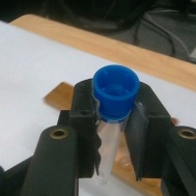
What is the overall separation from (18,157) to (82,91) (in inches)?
10.17

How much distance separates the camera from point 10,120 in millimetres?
347

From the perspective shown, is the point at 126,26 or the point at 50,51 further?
the point at 126,26

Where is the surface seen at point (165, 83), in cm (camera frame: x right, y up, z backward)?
(11.5, 2.5, -39.0)

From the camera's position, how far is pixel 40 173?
49 millimetres

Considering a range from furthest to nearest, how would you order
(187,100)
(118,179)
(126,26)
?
(126,26) → (187,100) → (118,179)

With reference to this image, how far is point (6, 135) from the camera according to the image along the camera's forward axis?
32.8 cm

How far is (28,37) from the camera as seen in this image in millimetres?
520

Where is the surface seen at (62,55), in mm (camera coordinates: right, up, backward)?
(-73, 88, -461)

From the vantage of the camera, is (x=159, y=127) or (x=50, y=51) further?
(x=50, y=51)

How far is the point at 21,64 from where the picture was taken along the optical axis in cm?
44.6

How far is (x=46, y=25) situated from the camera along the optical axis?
59.6cm

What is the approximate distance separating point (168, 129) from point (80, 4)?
1.661 meters

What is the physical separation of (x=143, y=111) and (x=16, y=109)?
0.328m

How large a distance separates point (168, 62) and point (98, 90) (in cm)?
41.9

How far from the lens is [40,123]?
0.340m

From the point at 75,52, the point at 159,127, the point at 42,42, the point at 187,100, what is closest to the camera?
the point at 159,127

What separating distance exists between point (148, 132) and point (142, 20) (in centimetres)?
191.5

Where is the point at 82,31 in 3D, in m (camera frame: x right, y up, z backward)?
(-0.040, 0.169, -0.563)

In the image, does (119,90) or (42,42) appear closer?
(119,90)

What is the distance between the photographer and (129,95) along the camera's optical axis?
7.2 centimetres

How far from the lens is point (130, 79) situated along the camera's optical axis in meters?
0.077

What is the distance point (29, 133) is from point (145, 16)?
177.3cm
